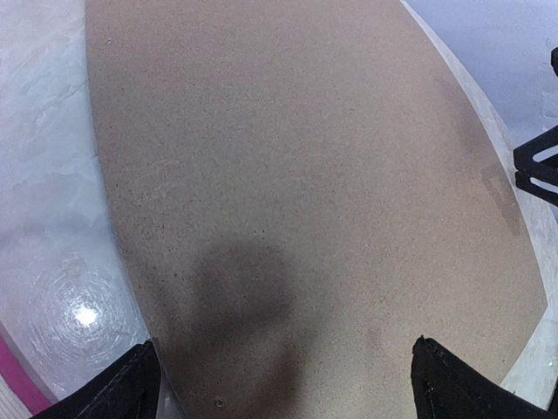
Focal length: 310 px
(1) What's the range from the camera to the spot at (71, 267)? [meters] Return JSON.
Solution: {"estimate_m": 0.098}
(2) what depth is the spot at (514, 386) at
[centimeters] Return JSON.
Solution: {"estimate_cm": 17.2}
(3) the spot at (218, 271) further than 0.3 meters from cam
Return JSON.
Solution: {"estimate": false}
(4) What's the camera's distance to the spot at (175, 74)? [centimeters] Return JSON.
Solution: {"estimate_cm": 13.8}
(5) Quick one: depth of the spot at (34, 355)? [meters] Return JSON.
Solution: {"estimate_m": 0.082}
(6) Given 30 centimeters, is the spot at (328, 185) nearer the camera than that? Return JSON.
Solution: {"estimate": true}
